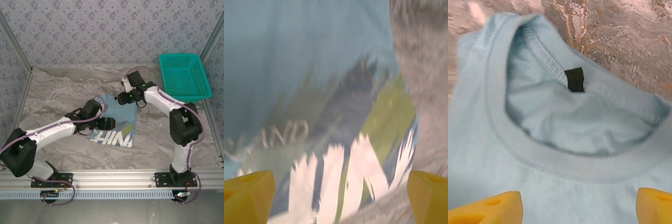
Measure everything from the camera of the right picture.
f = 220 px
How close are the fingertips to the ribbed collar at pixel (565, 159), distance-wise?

Close to 7.1 cm.

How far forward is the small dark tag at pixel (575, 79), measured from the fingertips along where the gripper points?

About 9.2 cm.

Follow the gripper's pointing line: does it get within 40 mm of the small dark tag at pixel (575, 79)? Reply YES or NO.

YES

